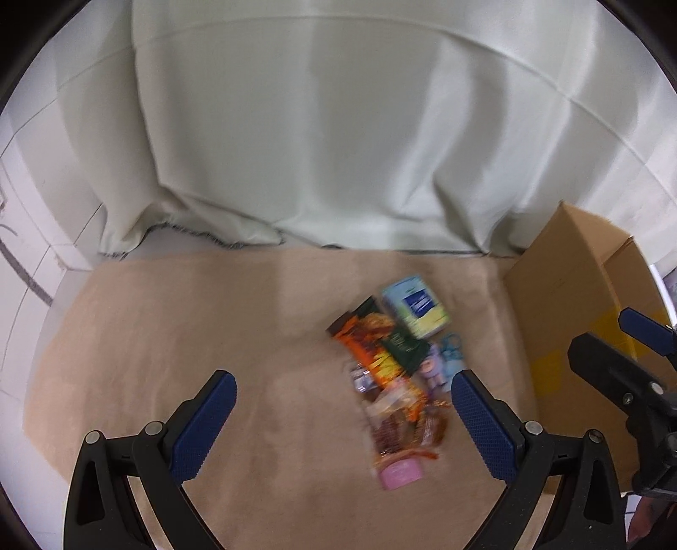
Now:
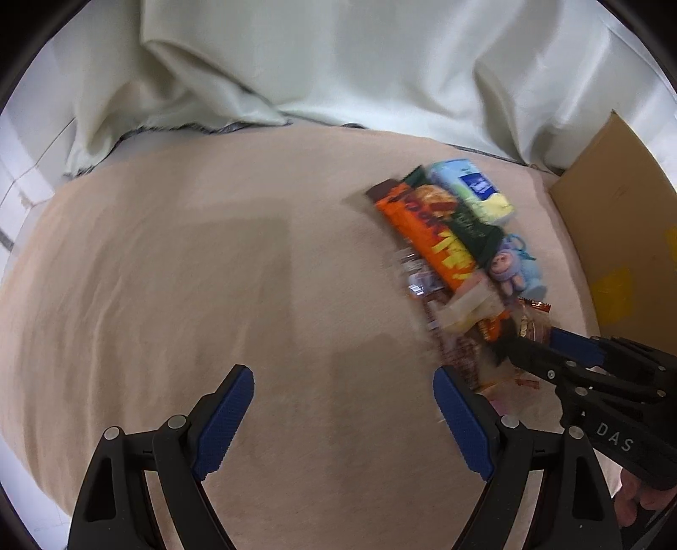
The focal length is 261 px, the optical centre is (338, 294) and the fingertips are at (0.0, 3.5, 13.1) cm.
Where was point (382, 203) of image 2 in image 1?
[337, 336]
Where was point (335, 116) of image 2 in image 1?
[318, 234]
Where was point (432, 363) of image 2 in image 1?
[366, 435]
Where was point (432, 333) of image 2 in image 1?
[367, 416]
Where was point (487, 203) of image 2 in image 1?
[422, 319]
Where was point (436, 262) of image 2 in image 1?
[372, 372]
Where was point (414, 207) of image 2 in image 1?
[358, 339]
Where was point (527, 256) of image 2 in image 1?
[454, 356]
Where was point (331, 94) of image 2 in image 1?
[315, 210]
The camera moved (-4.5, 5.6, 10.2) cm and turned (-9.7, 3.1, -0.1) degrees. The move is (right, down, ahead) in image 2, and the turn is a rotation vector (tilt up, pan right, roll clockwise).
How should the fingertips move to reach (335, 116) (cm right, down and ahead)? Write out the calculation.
Same point in image 1: (318, 234)
Lens distortion: too large to triangulate
Estimated depth ≈ 24.3 cm
Right of the camera ≈ -0.3 cm
Down from the camera ≈ -19.9 cm
Offset = (right, down, depth) − fingertips = (-0.3, -19.9, 24.3) − (0.0, 3.5, 13.1) = (-0.3, -23.4, 11.2) cm
Is that point where the fingertips would close? no
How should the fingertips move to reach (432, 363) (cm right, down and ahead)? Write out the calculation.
Same point in image 1: (366, 435)
Lens distortion: large, but it has little effect on this depth
Corrected for the turn = (366, 435) rotated by (9.7, -3.1, 0.1) degrees = (350, 382)
Disparity in x = 350 − 432 = -82 px
Pixels from centre = 350 − 338 = 12 px
Depth = (focal length × move right − pixels from centre × move ahead) / disparity = (261 × (-4.5) − 12 × 10.2) / (-82) = (-1174.5 − 122.4) / (-82) = -1296.9 / (-82) = 15.8 cm
Right of the camera ≈ 6.1 cm
Down from the camera ≈ 4.5 cm
Offset = (right, down, depth) − fingertips = (6.1, 4.5, 15.8) − (0.0, 3.5, 13.1) = (6.1, 1.0, 2.7) cm
Is that point where the fingertips would close? no
